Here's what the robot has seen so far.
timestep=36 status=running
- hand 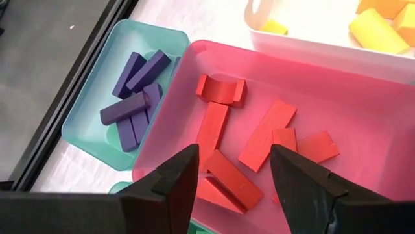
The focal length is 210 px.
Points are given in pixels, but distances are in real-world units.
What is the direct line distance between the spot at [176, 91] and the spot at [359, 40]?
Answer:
231 millimetres
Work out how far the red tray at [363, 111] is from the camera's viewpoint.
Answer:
245 millimetres
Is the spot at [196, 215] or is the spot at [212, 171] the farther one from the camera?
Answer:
The spot at [212, 171]
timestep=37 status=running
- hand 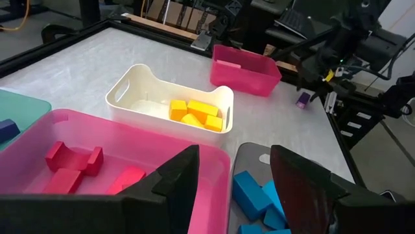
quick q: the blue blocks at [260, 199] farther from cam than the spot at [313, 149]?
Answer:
Nope
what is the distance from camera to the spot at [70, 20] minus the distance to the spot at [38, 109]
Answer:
2307 millimetres
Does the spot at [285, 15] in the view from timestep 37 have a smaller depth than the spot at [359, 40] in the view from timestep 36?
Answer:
Nope
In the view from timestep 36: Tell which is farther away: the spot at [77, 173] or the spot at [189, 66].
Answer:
The spot at [77, 173]
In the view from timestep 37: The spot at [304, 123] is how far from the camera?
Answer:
540 millimetres
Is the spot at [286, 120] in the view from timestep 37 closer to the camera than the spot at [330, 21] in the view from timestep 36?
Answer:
Nope
